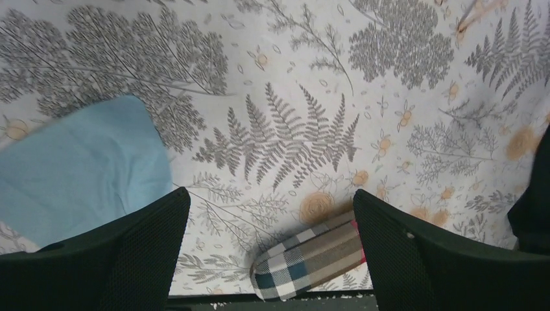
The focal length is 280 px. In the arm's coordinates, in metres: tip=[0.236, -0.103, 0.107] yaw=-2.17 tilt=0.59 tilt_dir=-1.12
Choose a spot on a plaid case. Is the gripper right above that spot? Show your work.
Plaid case: pixel (320, 254)
Where the gripper would land: (236, 139)
Error right in the image: about 0.069 m
Error up in the image: about -0.112 m
Image right, in the arm's axes = (cos(yaw), sin(yaw)) = (cos(-2.17), sin(-2.17)) = (-0.564, -0.826)
Image up, in the arm's axes = (-sin(yaw), cos(yaw)) = (0.826, -0.564)
Move = error right * image right + error up * image up = 0.069 * (-0.564, -0.826) + (-0.112) * (0.826, -0.564) = (-0.131, 0.006) m
New position = tip + move = (0.236, -0.103) + (-0.131, 0.006) = (0.105, -0.097) m
Distance to move = sqrt((-0.131)^2 + 0.006^2) = 0.131 m
Lined up (within 0.02 m)? 0.131 >= 0.02, so no
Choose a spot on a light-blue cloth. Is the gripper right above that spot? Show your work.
Light-blue cloth: pixel (85, 172)
Where the gripper would land: (236, 139)
Error right in the image: about -0.117 m
Error up in the image: about -0.015 m
Image right, in the arm's axes = (cos(yaw), sin(yaw)) = (cos(-2.17), sin(-2.17)) = (-0.564, -0.826)
Image up, in the arm's axes = (-sin(yaw), cos(yaw)) = (0.826, -0.564)
Move = error right * image right + error up * image up = -0.117 * (-0.564, -0.826) + (-0.015) * (0.826, -0.564) = (0.054, 0.105) m
New position = tip + move = (0.236, -0.103) + (0.054, 0.105) = (0.290, 0.002) m
Distance to move = sqrt(0.054^2 + 0.105^2) = 0.118 m
Lined up (within 0.02 m)? 0.118 >= 0.02, so no
